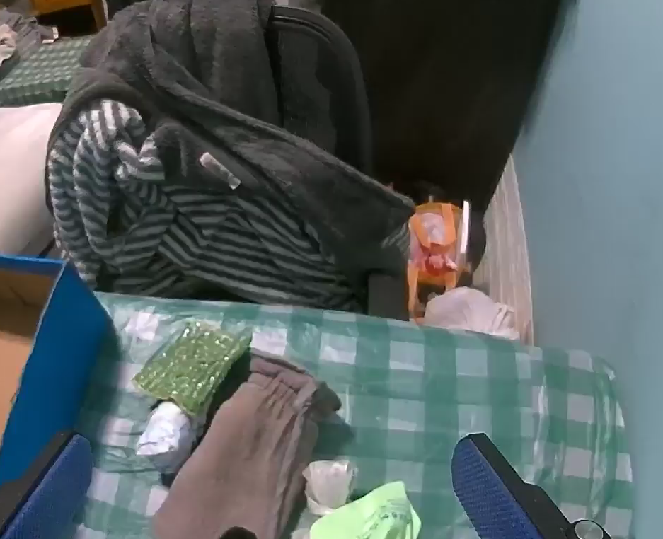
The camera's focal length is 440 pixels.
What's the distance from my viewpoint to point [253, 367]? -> The depth is 0.370 m.
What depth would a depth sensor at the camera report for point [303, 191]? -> Looks like 0.515 m.
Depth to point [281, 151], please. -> I'd estimate 0.508 m.
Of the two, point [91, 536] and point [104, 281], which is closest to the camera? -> Point [91, 536] is closest.
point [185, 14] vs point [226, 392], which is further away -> Point [185, 14] sits farther back.
